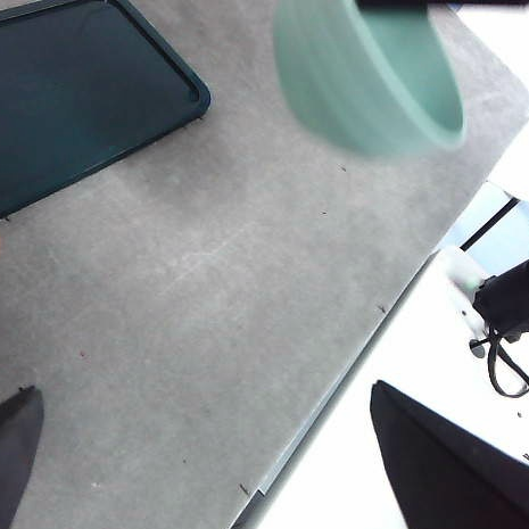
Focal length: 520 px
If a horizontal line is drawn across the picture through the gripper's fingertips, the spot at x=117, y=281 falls above it.
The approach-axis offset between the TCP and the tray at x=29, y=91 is 33.8 centimeters.
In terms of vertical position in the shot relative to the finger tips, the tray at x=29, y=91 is further up.
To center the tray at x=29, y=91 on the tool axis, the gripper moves 14.6 centimeters to the left and 6.2 centimeters up.
